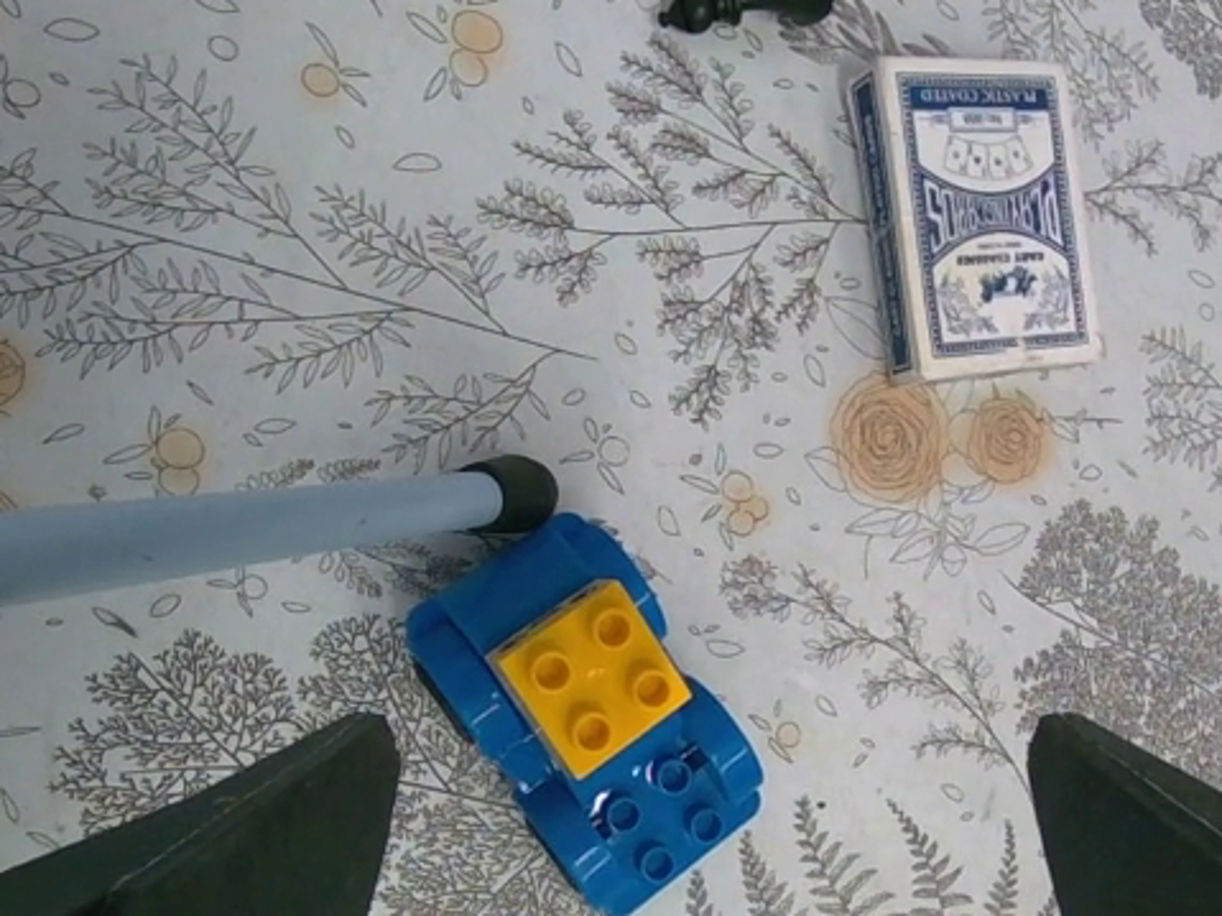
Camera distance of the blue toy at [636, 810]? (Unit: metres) Depth: 0.277 m.
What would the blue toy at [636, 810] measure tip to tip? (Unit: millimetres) Maybe 94 mm.
